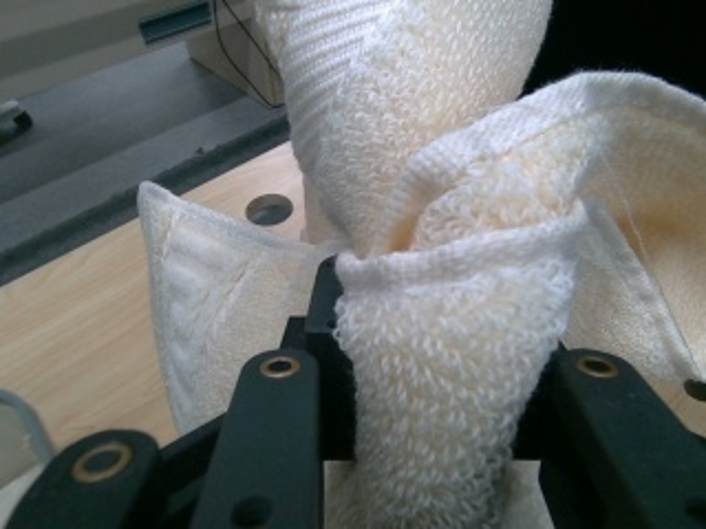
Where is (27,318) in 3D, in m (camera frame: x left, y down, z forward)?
(0.283, 0.047, 0.419)

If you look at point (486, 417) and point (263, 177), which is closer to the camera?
point (486, 417)

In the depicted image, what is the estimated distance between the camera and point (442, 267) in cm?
7.3

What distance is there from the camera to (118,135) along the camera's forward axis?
5.462ft

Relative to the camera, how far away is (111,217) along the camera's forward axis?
1.409 meters

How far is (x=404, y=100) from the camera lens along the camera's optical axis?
84 mm

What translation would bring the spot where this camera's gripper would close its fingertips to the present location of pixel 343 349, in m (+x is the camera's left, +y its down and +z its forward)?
(0.013, 0.007, -0.033)

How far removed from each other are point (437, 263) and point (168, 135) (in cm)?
177.7

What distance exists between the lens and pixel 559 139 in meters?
0.078

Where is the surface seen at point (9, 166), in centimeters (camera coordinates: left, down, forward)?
(110.9, -31.8, 155.8)

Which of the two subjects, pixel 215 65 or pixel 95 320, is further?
pixel 215 65

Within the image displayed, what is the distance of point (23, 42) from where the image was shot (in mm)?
1189

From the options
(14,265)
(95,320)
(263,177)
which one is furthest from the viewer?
(14,265)

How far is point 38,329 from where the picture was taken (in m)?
0.412

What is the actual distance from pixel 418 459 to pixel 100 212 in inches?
61.35

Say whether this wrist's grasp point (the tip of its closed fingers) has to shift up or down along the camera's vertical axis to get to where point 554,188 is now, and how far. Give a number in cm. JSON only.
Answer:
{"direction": "up", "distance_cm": 2.0}

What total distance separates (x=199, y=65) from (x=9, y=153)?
78.7 cm

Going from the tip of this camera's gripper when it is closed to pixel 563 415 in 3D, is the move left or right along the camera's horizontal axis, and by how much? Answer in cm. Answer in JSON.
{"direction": "right", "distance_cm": 1.9}

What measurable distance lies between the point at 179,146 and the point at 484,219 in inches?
67.20

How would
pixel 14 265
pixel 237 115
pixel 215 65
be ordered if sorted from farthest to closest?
pixel 215 65
pixel 237 115
pixel 14 265

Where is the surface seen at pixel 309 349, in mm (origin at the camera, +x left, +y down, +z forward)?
(7, 14, 81)

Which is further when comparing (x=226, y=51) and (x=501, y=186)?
(x=226, y=51)

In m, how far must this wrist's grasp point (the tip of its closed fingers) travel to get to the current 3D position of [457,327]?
0.043

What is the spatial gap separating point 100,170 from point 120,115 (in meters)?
0.320

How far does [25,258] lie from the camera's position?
1306 mm

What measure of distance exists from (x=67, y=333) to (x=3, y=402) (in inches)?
5.69

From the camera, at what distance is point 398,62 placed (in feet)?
0.272
